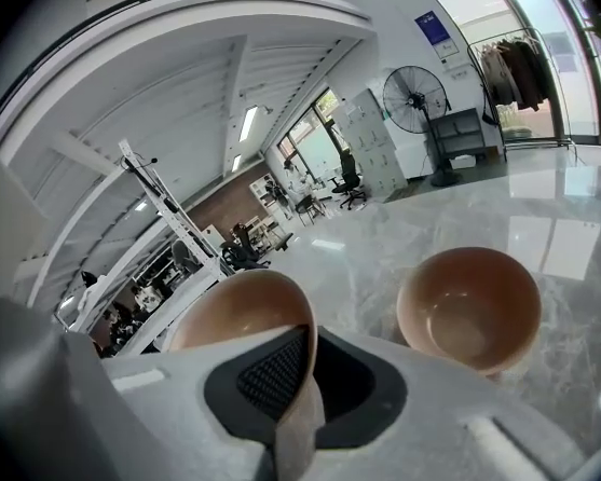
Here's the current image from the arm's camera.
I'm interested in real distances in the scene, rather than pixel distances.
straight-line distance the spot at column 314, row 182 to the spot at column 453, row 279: 5.83m
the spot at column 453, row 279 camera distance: 0.12m
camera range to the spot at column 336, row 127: 3.65m
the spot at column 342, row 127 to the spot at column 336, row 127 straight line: 1.20m
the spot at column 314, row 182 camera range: 5.56m
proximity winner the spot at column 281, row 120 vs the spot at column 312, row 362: The spot at column 312, row 362
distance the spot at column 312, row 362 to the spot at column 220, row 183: 6.21m
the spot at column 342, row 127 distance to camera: 2.71m
